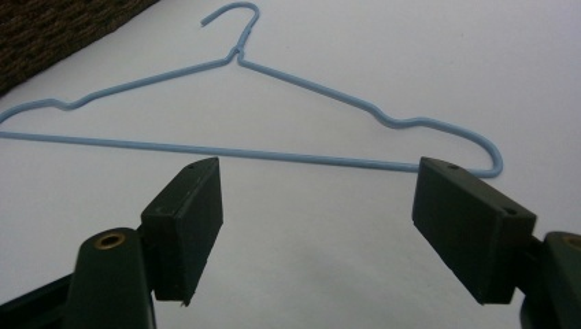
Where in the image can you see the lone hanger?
(274, 156)

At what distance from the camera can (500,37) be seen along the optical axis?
0.804 ft

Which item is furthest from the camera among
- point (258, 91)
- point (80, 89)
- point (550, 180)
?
point (80, 89)

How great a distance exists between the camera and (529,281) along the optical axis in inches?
2.63

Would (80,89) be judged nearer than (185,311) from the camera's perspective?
No

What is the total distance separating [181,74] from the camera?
10.51 inches

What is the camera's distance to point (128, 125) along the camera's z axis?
241mm

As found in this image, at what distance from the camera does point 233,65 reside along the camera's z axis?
266 millimetres

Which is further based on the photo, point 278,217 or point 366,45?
point 366,45

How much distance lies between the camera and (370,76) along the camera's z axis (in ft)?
0.780

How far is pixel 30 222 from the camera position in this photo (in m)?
0.201

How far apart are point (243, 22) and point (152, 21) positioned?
108 millimetres

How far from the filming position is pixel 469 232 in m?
0.077

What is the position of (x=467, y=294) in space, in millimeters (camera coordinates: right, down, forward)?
(87, 63, 144)

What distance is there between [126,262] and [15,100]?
12.72 inches

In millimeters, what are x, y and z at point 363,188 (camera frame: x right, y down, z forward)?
(46, 14, 184)

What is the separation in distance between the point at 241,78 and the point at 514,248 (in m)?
0.228

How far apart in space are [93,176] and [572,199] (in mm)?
305
